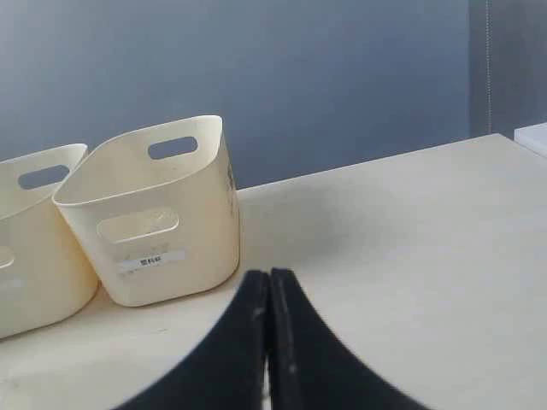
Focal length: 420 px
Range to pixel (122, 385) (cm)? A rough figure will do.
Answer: about 38 centimetres
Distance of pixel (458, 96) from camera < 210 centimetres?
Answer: yes
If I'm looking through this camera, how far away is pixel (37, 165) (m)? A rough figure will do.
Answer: about 0.63 metres
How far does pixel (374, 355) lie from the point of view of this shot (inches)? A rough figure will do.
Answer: about 14 inches
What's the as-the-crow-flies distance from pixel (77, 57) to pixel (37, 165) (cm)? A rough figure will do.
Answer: about 35 centimetres
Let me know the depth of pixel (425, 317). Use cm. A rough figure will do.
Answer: about 37 centimetres
